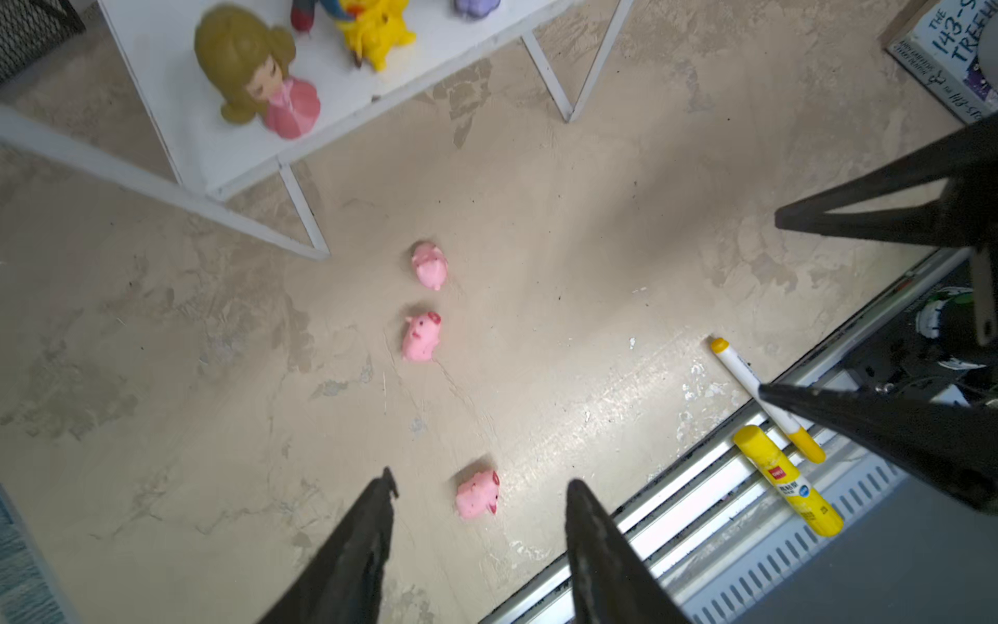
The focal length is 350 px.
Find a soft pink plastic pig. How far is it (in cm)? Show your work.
Position in the image: (480, 490)
Endpoints: (456, 499), (498, 490)
Span in pixels = sqrt((498 - 456)^2 + (499 - 490)^2) = 43 px
Real span: about 3.9 cm
Depth = focal length * real span / span in pixels = 350 * 3.9 / 43 = 31.7 cm
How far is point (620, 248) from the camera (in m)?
0.352
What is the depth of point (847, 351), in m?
0.343
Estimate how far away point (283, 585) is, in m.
0.343
